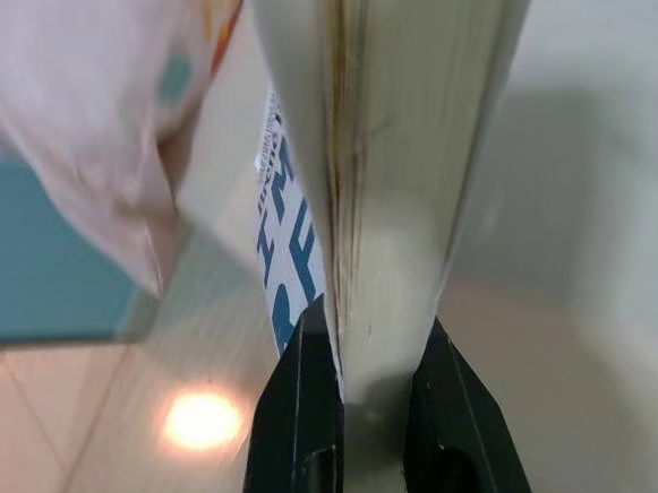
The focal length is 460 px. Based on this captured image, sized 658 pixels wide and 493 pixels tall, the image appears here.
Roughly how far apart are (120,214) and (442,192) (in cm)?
33.0

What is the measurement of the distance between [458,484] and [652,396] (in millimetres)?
124

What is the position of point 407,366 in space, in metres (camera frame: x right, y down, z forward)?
(0.012, 0.018, 0.070)

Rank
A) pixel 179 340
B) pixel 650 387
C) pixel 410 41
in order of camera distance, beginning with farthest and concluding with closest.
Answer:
1. pixel 179 340
2. pixel 650 387
3. pixel 410 41

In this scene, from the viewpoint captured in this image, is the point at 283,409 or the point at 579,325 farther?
the point at 579,325

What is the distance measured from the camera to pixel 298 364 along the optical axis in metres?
0.072

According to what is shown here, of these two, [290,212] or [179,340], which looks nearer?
[290,212]

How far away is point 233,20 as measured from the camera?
32.8 centimetres

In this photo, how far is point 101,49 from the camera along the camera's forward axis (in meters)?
0.288

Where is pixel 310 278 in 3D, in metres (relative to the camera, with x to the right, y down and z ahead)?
(-0.005, 0.009, 0.136)

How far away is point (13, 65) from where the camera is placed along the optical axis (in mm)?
278

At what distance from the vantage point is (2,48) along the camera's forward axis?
276mm

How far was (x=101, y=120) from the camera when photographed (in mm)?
302

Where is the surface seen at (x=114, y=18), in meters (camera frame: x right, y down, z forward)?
(-0.136, -0.145, 0.287)

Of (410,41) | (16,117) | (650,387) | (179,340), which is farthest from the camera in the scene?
(179,340)

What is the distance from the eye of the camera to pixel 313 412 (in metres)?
0.065

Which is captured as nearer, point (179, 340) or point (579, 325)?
point (579, 325)

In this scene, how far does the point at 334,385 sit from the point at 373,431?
0.043 feet

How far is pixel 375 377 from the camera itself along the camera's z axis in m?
0.070

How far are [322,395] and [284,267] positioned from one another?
0.098 m

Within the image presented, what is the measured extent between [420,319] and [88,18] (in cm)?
31.0

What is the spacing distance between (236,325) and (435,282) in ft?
2.908

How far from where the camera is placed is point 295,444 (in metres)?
0.062
